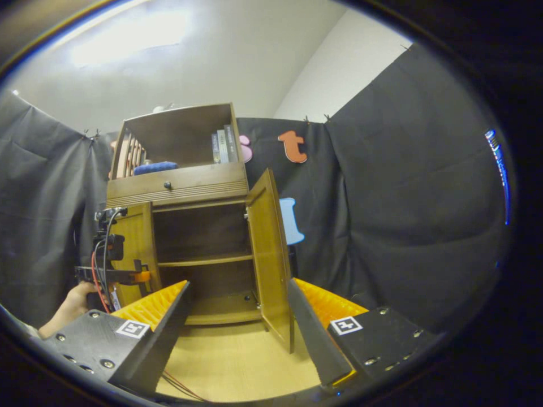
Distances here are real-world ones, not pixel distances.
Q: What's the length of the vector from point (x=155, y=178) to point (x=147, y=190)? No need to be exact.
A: Approx. 6 centimeters.
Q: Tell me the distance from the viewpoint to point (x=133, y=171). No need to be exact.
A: Approx. 77 centimeters.
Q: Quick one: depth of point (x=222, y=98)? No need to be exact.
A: Approx. 207 centimeters.
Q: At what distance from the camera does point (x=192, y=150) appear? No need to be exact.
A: Approx. 102 centimeters.
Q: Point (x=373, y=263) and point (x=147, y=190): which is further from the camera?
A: Point (x=373, y=263).
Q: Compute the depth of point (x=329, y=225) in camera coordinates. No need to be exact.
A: Approx. 115 centimeters.
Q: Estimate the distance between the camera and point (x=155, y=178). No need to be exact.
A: Approx. 56 centimeters.
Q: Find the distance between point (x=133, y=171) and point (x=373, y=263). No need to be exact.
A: Approx. 156 centimeters.
